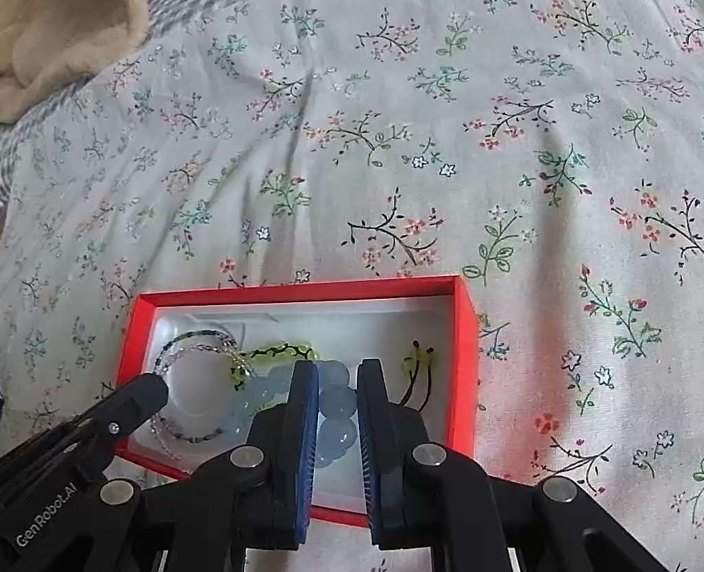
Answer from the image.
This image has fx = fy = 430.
**Question:** Give me the range from the camera to the floral bedspread located at (525, 131).
**Answer:** 22.9 centimeters

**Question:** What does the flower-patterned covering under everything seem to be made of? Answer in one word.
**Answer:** Fabric

**Question:** Estimate the real-world distance between the spot at (235, 508) and the floral bedspread located at (525, 131).
**Answer:** 24.4 centimeters

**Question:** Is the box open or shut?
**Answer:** The box is open.

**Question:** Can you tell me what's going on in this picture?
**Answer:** A black robotic gripper reaches into a red-rimmed box of beaded jewelry, with its jaws around pale blue beads, on a floral-patterned cloth.

**Question:** Along the viewing direction, how far away is the spot at (212, 3)?
**Answer:** 38.7 centimeters

